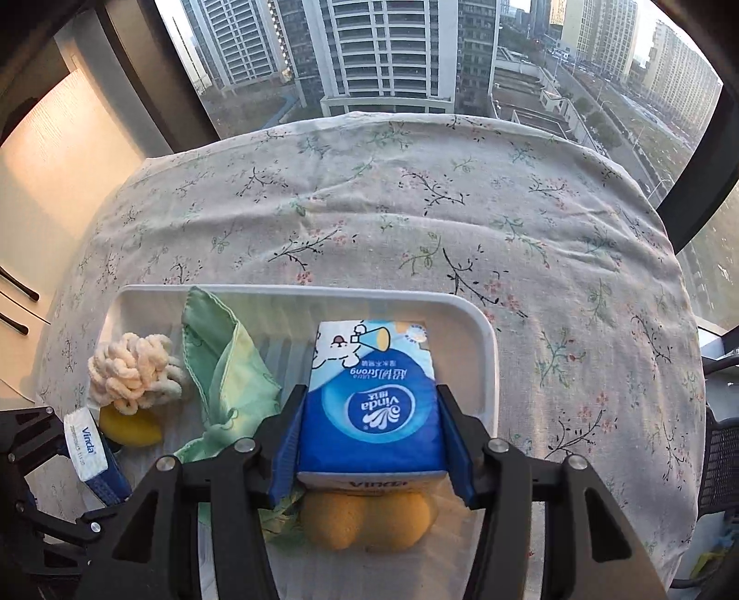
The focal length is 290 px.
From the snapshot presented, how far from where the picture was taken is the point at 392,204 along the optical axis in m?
0.195

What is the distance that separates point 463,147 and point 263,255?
0.200 m

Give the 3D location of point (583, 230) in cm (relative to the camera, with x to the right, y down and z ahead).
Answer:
(17.2, -7.3, 17.2)

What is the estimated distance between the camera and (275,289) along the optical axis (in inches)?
5.60

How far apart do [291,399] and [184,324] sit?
0.084 m

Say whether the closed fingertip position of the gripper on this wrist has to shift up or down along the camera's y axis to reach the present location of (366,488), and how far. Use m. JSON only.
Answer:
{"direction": "down", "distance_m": 0.026}

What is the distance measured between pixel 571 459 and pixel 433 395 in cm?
5.8

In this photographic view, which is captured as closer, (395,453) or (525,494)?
(525,494)

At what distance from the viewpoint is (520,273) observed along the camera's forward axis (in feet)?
0.535

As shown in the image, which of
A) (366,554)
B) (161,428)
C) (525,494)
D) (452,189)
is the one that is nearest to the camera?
(525,494)

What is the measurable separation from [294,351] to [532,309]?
5.72 inches

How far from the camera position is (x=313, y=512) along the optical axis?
92 millimetres

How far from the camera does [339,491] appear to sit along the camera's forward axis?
95 mm

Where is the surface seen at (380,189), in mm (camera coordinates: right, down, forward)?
(8, -101, 202)

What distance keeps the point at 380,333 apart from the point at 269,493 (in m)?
0.081

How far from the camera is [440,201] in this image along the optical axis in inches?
7.59

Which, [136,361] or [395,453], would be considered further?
[136,361]

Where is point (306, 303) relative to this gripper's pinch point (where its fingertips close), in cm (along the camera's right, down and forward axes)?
(-3.3, -4.5, 1.3)

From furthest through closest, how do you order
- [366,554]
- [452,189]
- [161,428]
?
[452,189] > [161,428] > [366,554]

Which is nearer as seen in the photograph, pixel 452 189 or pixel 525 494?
pixel 525 494

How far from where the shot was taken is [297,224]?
19.5cm

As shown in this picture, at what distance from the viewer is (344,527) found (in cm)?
9.0

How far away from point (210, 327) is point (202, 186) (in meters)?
0.210

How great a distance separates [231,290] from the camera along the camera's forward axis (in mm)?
146

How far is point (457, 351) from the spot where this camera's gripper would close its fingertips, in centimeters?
4.7

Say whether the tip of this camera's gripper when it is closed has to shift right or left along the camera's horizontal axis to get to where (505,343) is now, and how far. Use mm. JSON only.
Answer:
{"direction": "right", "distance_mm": 76}

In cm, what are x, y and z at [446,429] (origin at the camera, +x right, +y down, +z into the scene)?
(2.7, 3.9, 9.3)
